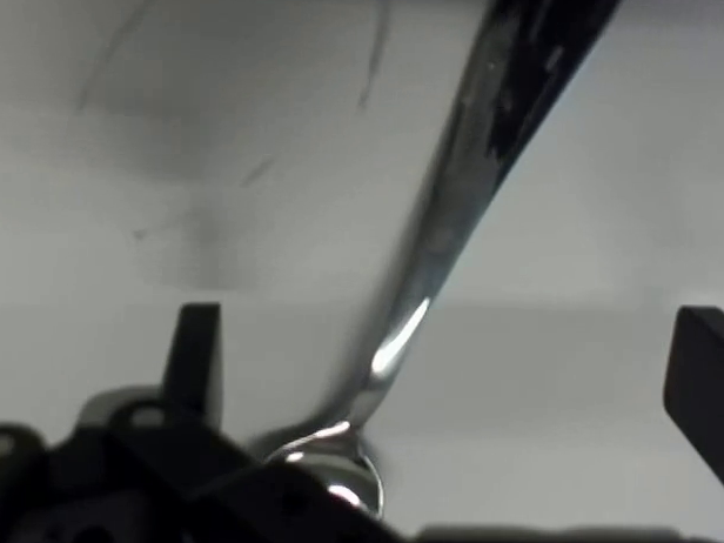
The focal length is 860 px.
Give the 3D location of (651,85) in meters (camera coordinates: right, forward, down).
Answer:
(0.048, 0.149, -0.031)

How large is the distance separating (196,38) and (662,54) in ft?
0.248

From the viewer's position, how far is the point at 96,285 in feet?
0.544

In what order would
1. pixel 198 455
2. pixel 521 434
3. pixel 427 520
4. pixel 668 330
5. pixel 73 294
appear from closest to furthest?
pixel 198 455 → pixel 73 294 → pixel 668 330 → pixel 521 434 → pixel 427 520

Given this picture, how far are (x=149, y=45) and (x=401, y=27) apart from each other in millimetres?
40

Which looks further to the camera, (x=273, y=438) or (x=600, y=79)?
(x=273, y=438)

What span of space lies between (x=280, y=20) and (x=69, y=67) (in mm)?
35

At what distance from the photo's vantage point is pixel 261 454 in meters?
0.207

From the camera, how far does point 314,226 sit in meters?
0.161

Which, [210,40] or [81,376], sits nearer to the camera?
[210,40]

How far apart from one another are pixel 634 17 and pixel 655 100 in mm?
17

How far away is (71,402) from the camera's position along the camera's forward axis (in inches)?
7.42

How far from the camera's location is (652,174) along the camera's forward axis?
0.530 ft

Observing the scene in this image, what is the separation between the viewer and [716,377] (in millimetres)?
153

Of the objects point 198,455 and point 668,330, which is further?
point 668,330

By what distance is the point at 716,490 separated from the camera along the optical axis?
23.3 centimetres

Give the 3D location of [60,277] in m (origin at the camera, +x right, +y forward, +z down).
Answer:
(-0.059, 0.164, 0.001)

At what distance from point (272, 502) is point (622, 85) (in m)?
0.095

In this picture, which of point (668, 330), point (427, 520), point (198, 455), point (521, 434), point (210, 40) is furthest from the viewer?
point (427, 520)

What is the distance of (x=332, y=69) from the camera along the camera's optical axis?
0.139m

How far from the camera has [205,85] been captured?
13.8 centimetres

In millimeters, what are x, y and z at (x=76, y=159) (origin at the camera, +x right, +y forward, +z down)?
(-50, 146, -20)
